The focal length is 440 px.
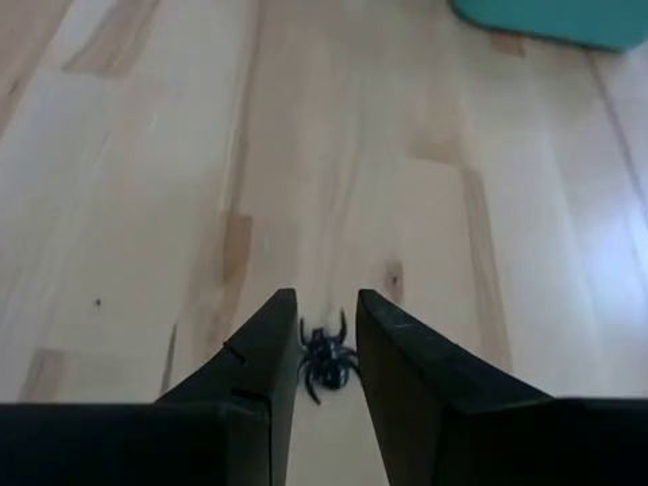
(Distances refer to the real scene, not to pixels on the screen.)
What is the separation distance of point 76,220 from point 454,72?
0.215 metres

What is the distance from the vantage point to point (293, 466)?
0.462ft

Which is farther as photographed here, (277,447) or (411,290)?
(411,290)

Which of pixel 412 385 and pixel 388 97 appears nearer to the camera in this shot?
pixel 412 385

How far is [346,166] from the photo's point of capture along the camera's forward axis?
8.06 inches

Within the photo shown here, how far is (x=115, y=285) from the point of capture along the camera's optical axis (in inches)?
6.08

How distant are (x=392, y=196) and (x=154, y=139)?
4.31 inches

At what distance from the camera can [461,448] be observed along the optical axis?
0.059m

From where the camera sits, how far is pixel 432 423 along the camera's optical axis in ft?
0.218

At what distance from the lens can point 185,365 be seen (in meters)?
0.147

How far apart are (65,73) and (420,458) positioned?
0.216 metres

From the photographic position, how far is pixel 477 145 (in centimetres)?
23.1

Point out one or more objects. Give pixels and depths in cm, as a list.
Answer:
- tiny black spider trinket (328, 358): 15.8 cm

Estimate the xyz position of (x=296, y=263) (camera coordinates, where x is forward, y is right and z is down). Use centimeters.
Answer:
(17.5, -1.1, 0.8)

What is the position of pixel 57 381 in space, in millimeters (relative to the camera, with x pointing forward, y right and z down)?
(135, -87, 45)

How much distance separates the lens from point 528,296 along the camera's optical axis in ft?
0.635

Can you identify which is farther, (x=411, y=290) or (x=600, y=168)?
(x=600, y=168)

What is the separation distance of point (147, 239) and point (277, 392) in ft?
0.401
